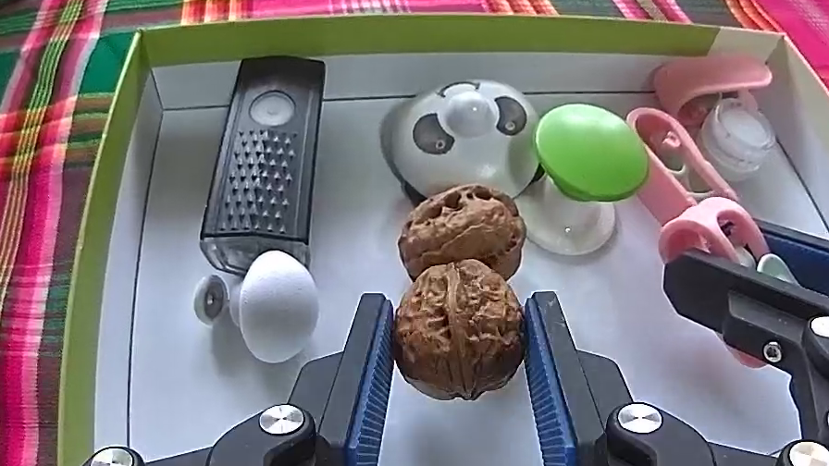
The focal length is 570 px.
- Reading this image like a line of Arabic text, which would you reach first, the walnut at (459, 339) or the black remote?
a: the black remote
b: the walnut
- b
- Which direction, right or left as seen in the image, should the walnut be nudged to get it closer to the black remote?
a: left
b: right
- a
- If this photo were rotated 180 degrees, which would then sit nearer the top edge, the black remote or the walnut?
a: the black remote
b: the walnut
- b
- Sweeping a ruler's edge top-to-bottom across the picture, which object does it meet first, the walnut or the black remote?
a: the walnut
b: the black remote
- b
